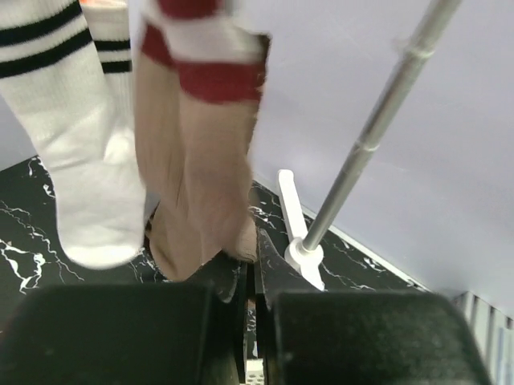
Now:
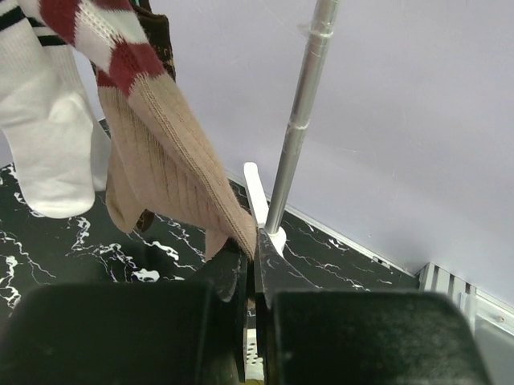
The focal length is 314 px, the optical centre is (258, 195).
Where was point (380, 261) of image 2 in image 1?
[415, 285]
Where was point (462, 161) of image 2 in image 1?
out of view
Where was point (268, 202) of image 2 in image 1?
[305, 216]
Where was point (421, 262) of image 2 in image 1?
[458, 290]
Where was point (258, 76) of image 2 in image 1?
[308, 81]
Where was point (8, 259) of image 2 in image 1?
[36, 257]
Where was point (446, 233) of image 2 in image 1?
[493, 265]
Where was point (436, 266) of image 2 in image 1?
[475, 296]
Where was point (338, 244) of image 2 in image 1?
[374, 264]
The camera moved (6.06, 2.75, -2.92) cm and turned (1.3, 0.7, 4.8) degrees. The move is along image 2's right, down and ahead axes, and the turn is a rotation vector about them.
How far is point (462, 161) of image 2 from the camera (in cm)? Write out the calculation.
Same point in image 1: out of view, so can't triangulate
Depth by eye ≈ 45.9 cm
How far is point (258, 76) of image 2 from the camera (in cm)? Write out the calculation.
Same point in image 1: (308, 81)
Lens distortion: small
Without the rotation = (308, 81) rotated by (-1.3, -0.7, -4.8) degrees = (294, 86)
Shift in x = 294 − 258 = 36 px
Pixels from centre = 294 − 258 = 36 px
Depth = (focal length × move right − pixels from centre × move ahead) / shift = (314 × 6.06 − 36 × (-2.92)) / 36 = (1902.84 − (-105.12)) / 36 = 2007.96 / 36 = 55.8 cm
